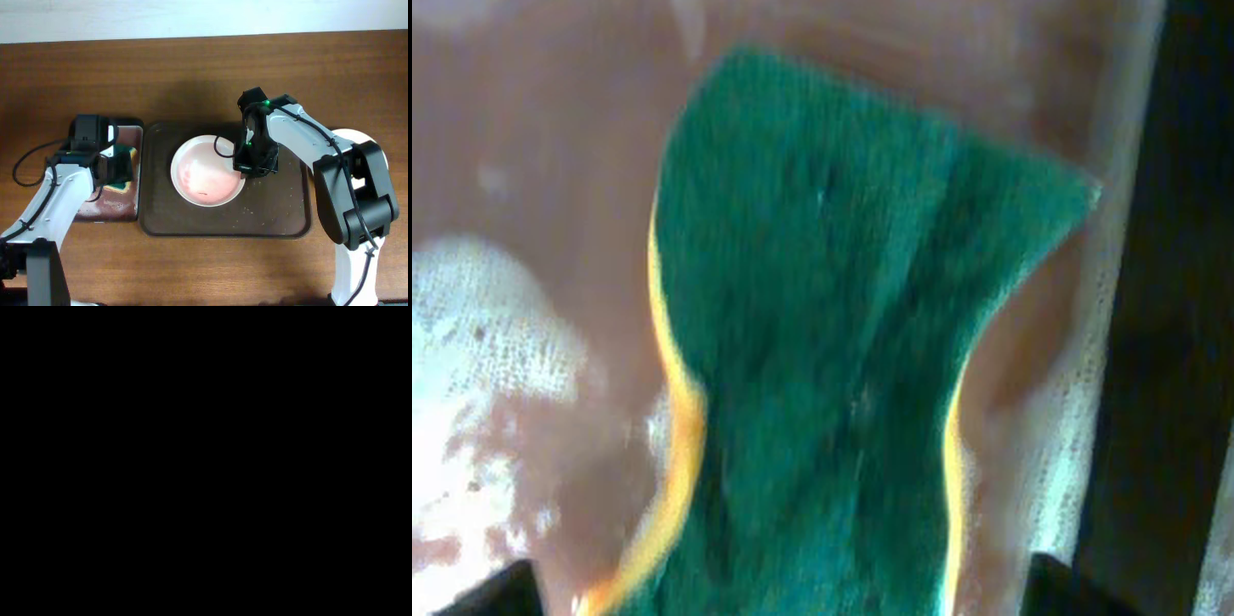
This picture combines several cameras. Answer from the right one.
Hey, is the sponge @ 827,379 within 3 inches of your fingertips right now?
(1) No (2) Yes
2

